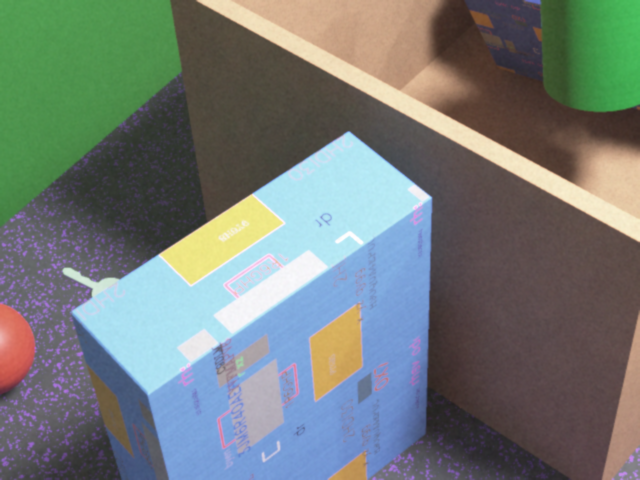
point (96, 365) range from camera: 62 centimetres.
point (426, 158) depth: 67 centimetres.
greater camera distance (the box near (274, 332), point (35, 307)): Point (35, 307).
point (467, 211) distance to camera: 68 centimetres.
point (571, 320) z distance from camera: 68 centimetres.
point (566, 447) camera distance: 76 centimetres.
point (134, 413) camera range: 62 centimetres.
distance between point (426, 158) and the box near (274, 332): 12 centimetres.
